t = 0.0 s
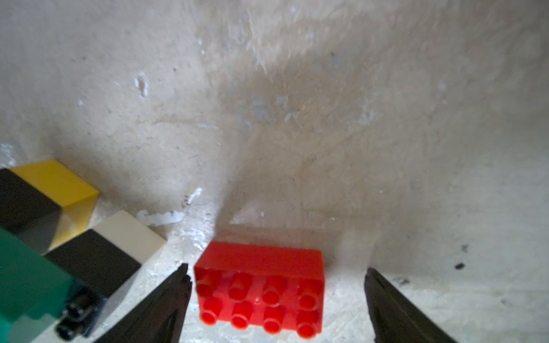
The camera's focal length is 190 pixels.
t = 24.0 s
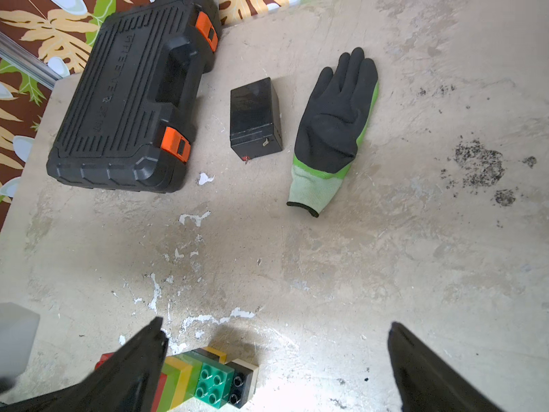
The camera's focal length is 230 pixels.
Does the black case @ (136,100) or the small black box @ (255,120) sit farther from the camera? The black case.
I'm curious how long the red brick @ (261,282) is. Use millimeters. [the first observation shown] 62 mm.
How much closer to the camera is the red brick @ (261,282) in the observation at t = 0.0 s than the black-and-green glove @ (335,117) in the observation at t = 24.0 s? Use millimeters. 241 mm.
